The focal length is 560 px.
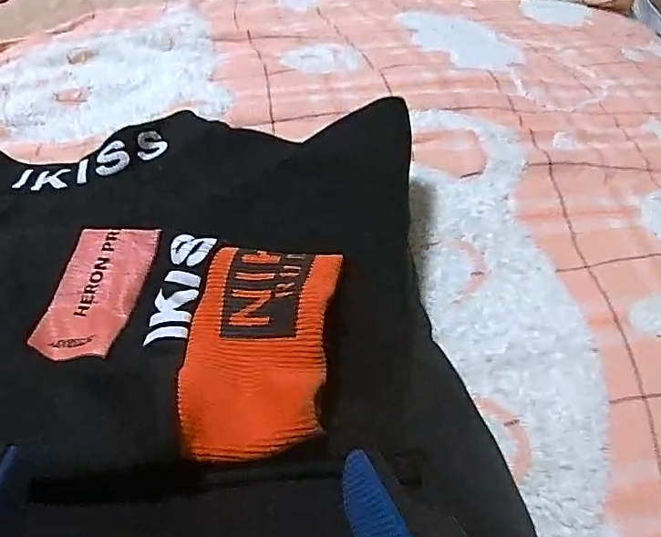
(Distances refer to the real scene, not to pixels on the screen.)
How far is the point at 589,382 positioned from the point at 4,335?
0.771 feet

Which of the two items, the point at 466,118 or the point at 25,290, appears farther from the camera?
the point at 466,118

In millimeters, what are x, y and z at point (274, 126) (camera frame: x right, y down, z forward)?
(-32, -87, 336)

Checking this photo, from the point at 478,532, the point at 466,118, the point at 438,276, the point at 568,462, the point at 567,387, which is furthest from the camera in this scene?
the point at 466,118

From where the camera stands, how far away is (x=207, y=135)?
30.1 centimetres

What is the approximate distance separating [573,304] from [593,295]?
13 mm

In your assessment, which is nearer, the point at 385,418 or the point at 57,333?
the point at 385,418

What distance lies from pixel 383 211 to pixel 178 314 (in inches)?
3.62

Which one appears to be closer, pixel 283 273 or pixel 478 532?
pixel 478 532

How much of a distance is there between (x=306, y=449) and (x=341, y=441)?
1.2 cm

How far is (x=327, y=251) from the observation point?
22.0 centimetres

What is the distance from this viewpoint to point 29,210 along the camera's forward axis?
10.64 inches

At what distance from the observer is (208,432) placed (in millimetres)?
168

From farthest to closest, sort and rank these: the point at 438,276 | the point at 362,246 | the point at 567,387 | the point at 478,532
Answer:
the point at 438,276 → the point at 362,246 → the point at 567,387 → the point at 478,532

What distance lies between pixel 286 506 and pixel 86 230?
17.2 centimetres

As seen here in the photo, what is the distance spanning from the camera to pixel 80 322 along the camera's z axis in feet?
0.680

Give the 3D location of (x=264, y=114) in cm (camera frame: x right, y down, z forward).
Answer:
(-3.9, -9.9, 34.9)

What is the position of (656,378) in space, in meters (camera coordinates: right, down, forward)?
(0.136, 0.040, 0.197)

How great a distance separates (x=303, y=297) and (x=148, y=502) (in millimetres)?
88

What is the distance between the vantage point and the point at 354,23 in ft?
1.557

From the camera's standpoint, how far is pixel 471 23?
47.9cm

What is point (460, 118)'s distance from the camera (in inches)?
13.42

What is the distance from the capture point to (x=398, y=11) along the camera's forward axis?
19.73 inches
